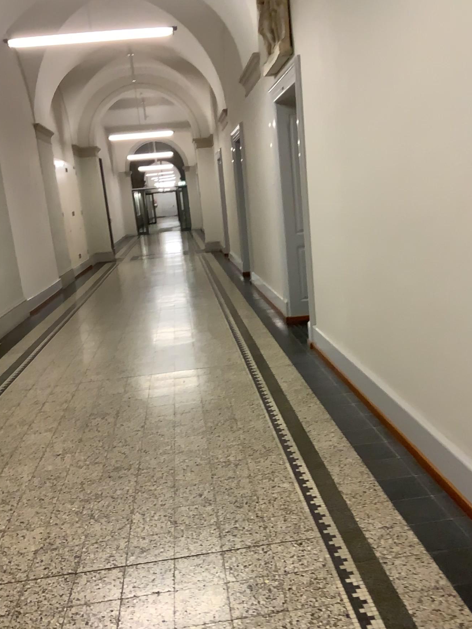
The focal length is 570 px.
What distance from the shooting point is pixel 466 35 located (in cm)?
217

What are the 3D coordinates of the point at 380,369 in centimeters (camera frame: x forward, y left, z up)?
(364, -91, -35)

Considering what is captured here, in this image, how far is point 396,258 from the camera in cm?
316

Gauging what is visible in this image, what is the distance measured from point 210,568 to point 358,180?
8.16 ft

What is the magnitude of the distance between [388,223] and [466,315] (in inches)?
37.2

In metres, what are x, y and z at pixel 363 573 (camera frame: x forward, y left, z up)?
(2.15, -0.48, -0.97)

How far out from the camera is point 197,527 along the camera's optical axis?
8.40ft

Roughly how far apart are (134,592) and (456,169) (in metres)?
2.10

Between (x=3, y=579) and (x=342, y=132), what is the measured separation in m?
3.25

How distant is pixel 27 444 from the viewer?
3.64 meters

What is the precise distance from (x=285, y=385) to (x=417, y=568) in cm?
213

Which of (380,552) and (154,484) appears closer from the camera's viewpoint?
(380,552)

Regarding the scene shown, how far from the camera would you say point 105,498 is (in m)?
2.88

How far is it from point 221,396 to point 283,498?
1.47 meters

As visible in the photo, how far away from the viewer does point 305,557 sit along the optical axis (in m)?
2.28

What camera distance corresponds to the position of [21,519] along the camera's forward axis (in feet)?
9.08

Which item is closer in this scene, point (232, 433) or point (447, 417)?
point (447, 417)

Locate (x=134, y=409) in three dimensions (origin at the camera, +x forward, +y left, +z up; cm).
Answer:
(404, 71, -67)

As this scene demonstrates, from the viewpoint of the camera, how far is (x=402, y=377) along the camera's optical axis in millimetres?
3274

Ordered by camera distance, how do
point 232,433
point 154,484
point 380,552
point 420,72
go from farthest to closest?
point 232,433, point 154,484, point 420,72, point 380,552

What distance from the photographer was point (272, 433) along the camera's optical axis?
347cm

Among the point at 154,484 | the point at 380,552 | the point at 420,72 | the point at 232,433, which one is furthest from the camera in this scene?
the point at 232,433

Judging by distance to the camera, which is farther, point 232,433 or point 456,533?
point 232,433
